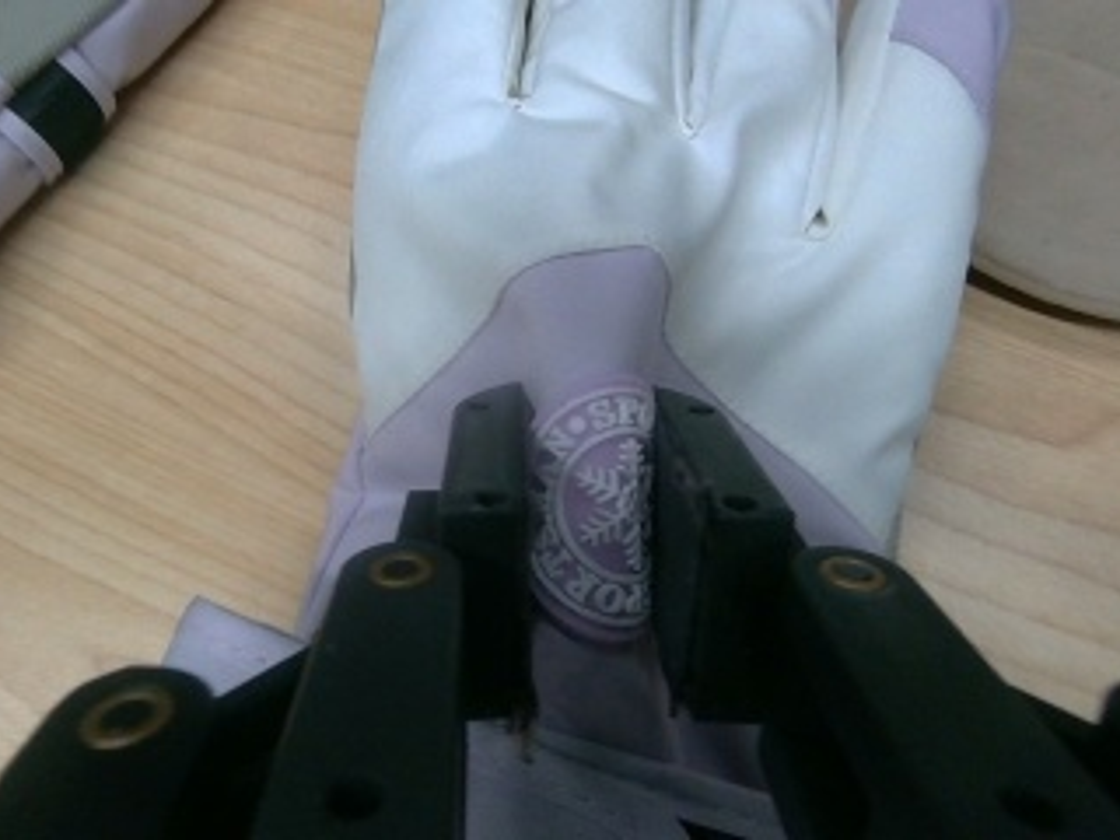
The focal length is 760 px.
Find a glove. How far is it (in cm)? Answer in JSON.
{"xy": [757, 169], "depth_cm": 12.9}
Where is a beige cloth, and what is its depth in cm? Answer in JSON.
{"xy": [1111, 236], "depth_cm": 15.1}
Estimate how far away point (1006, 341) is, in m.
0.152
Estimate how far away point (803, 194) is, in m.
0.131
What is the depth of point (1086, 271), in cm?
14.9
